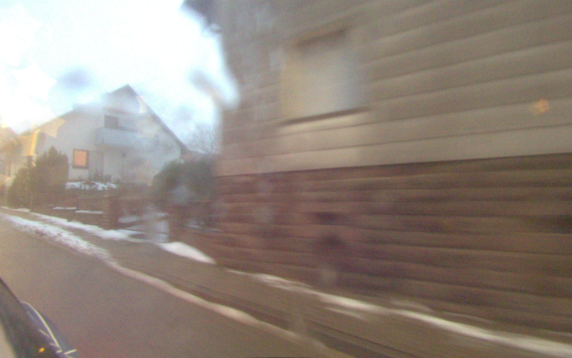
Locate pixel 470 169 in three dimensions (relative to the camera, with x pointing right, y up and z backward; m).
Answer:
(2.12, 0.09, -3.34)

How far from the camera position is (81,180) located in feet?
68.2

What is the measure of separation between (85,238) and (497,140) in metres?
9.58

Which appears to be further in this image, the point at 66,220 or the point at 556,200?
the point at 66,220

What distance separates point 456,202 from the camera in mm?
3361

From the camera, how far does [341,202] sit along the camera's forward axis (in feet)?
13.3

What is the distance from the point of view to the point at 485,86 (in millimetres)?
3250

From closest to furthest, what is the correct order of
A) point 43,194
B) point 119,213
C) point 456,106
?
point 456,106 → point 119,213 → point 43,194

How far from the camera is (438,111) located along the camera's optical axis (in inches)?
137

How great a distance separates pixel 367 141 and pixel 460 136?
1.05 metres

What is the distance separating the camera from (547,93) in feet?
9.78

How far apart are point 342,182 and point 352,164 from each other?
276 mm

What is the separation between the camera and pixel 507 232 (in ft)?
10.2

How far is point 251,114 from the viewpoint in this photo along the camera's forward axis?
4887 mm

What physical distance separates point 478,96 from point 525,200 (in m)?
1.17

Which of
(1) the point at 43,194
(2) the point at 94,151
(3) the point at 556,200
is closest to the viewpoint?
(3) the point at 556,200

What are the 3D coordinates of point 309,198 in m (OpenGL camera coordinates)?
(0.41, -0.29, -4.33)

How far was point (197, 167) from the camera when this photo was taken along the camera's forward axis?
56.7ft

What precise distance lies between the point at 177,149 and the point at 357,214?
25.4 metres

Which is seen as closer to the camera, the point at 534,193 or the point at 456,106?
the point at 534,193

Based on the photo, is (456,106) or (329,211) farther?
(329,211)

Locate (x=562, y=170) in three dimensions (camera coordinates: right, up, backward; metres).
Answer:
(2.72, 0.07, -2.88)

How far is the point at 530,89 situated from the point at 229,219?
606cm
